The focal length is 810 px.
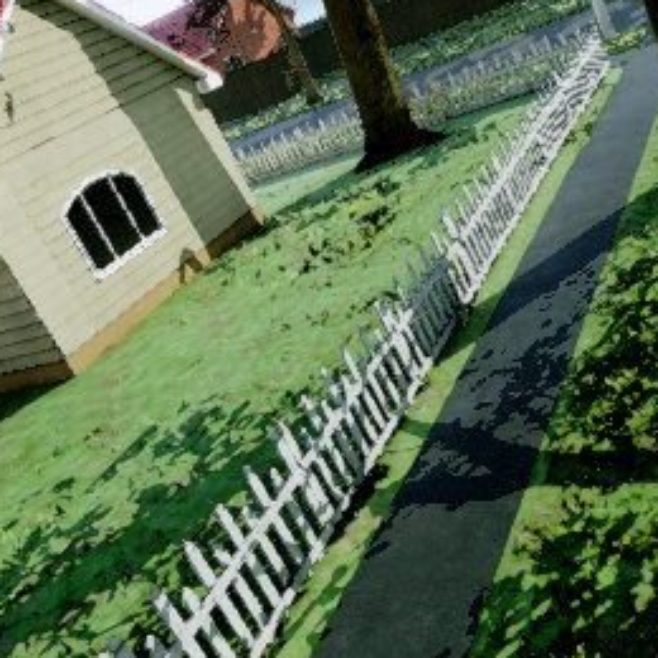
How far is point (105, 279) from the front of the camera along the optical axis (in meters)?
15.0

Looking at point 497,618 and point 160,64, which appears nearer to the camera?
point 497,618

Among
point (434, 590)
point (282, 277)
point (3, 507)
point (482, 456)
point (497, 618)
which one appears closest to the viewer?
point (497, 618)

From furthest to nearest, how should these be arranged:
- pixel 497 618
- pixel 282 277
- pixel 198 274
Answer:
pixel 198 274 → pixel 282 277 → pixel 497 618

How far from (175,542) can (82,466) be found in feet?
10.2

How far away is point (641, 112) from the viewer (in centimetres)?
1324

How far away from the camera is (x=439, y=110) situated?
21.4 m

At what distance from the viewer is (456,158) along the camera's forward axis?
1576cm

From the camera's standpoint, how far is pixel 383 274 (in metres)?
11.9

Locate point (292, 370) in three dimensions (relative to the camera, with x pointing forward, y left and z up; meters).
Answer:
(10.42, 0.41, -0.45)

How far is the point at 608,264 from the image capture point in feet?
29.7

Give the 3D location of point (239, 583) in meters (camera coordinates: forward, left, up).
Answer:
(6.33, 0.60, -1.77)

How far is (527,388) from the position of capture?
770 centimetres

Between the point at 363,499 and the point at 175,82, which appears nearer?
the point at 363,499

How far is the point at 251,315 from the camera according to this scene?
13.0 meters

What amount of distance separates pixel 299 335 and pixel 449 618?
233 inches

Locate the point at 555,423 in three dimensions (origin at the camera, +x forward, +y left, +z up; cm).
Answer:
(705, -198, -79)

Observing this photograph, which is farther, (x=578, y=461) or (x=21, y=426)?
(x=21, y=426)

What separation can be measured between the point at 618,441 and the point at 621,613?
5.35 feet

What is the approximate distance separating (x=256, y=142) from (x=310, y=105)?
4.72 m

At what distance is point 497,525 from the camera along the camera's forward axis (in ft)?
20.8

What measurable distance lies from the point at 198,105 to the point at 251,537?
42.2 ft

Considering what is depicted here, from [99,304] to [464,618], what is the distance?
10634mm
